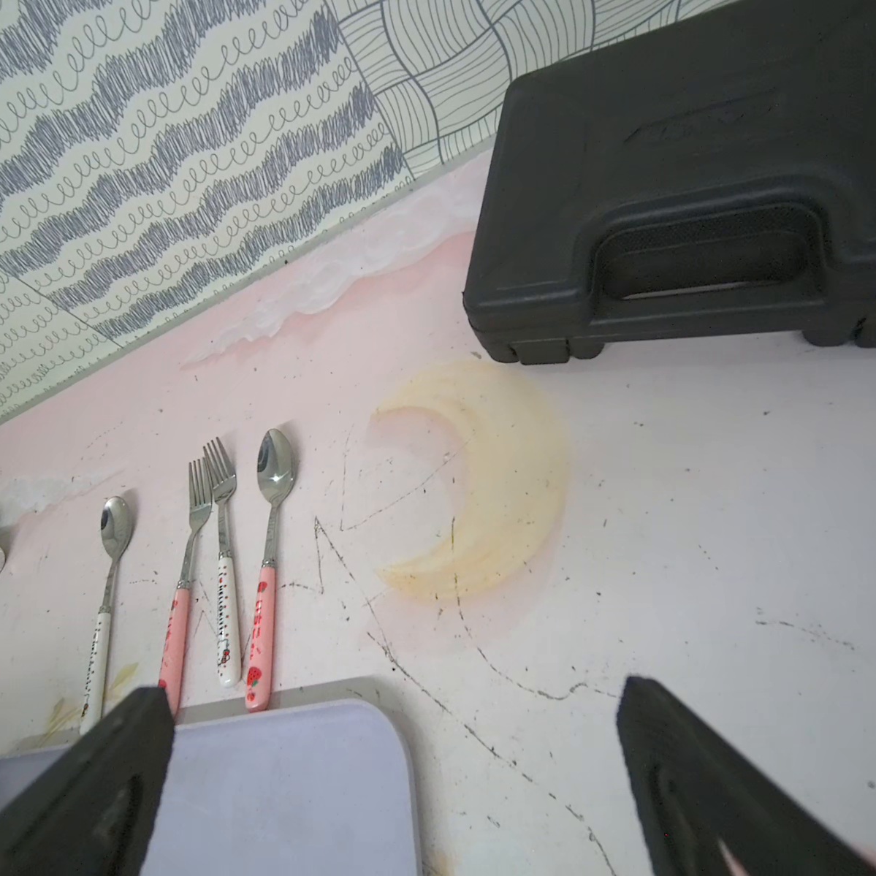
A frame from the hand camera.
1. Relative to the gripper, is the fork @ (222,470) on the left? Format: JSON
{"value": true}
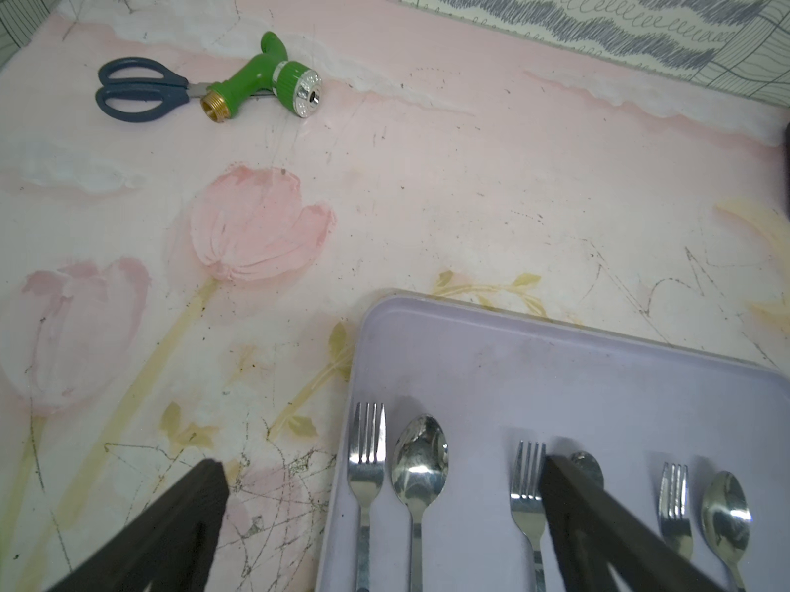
2. Relative to the gripper, is the fork @ (367,428) on the left? Format: JSON
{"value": true}
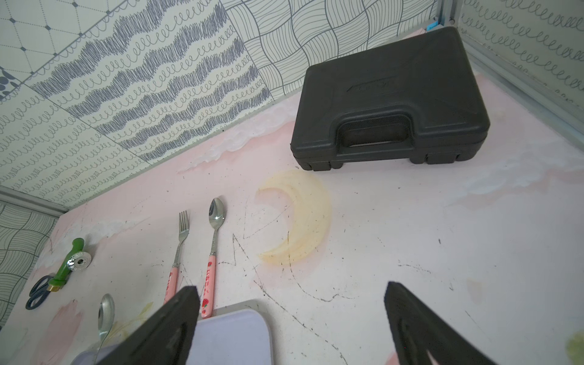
3. Relative to the gripper, is the fork on the left? Format: JSON
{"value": true}
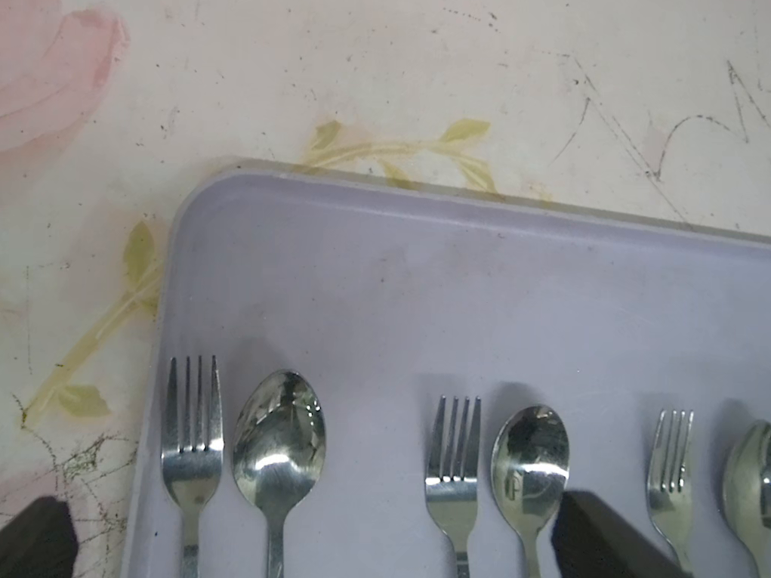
4. Relative to the gripper, is the spoon @ (280,421) on the left? Format: JSON
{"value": true}
